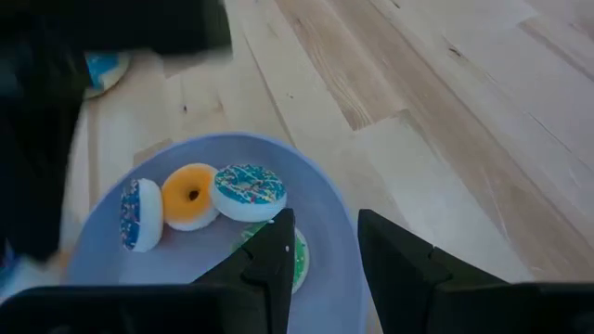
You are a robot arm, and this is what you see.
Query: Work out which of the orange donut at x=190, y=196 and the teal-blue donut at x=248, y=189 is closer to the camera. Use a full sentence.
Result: Checking the orange donut at x=190, y=196 against the teal-blue donut at x=248, y=189, the one with less depth is the teal-blue donut.
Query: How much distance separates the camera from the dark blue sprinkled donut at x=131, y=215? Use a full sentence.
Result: The range from the camera to the dark blue sprinkled donut at x=131, y=215 is 19 centimetres.
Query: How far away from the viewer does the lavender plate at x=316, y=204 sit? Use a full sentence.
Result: The camera sees the lavender plate at x=316, y=204 at a depth of 19 centimetres.
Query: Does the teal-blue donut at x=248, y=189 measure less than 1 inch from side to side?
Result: No
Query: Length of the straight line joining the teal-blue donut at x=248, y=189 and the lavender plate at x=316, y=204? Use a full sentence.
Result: The lavender plate at x=316, y=204 lies at a distance from the teal-blue donut at x=248, y=189 of about 4 centimetres.
